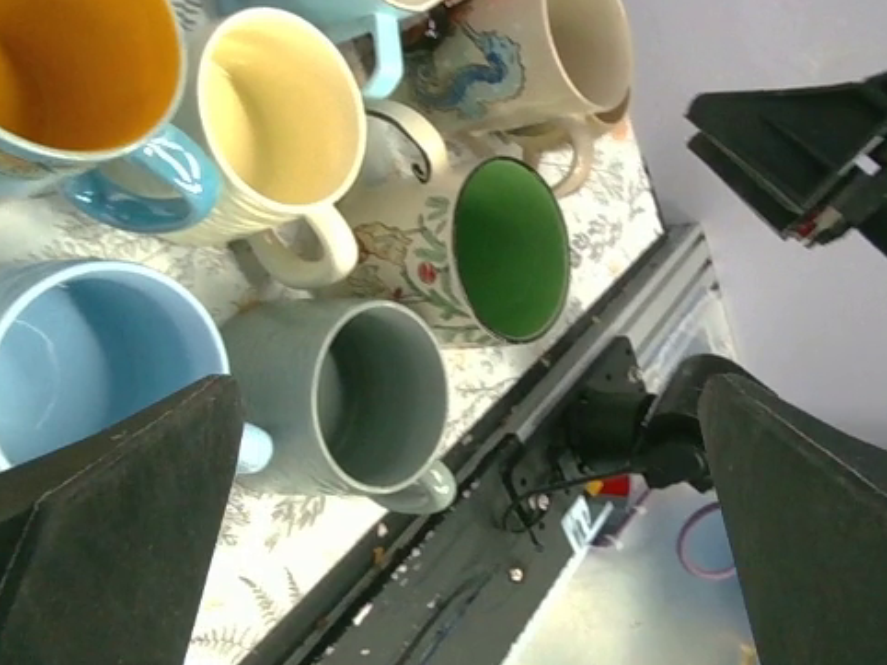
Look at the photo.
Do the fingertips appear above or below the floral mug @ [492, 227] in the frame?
The fingertips appear below the floral mug @ [492, 227] in the frame.
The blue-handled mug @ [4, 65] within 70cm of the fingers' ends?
yep
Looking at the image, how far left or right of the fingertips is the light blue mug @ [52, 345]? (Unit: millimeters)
Around 186mm left.
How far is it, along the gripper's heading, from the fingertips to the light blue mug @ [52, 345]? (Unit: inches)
Estimated 4.5in.
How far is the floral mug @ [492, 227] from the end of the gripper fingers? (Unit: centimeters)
Estimated at 31.9cm.
